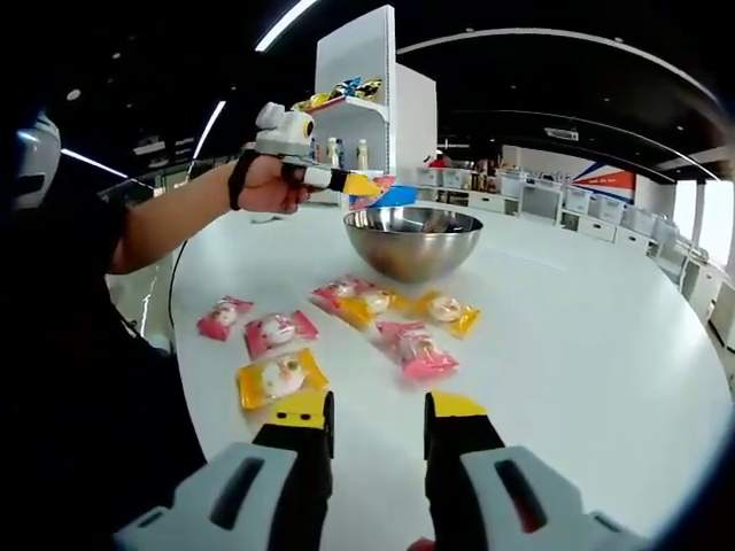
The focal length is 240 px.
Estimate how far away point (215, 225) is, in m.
0.87
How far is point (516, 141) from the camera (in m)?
4.83
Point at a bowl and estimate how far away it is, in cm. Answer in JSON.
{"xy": [411, 243], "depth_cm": 26.3}
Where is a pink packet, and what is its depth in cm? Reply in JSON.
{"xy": [267, 333], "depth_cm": 21.4}
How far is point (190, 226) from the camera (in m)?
0.27
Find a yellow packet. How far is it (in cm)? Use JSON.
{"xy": [267, 381], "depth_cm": 15.7}
